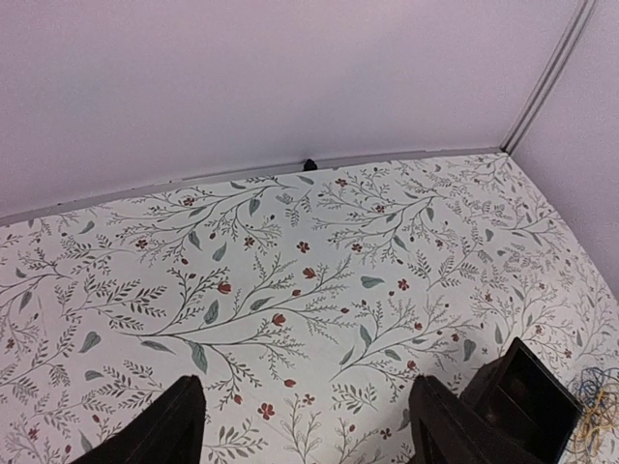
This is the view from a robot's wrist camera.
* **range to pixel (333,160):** 22.2 inches.
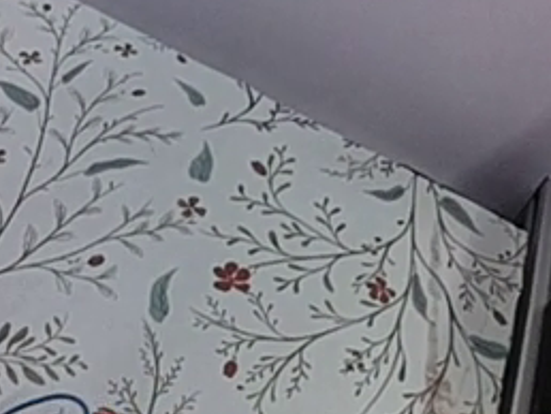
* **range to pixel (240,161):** 15.8 inches.
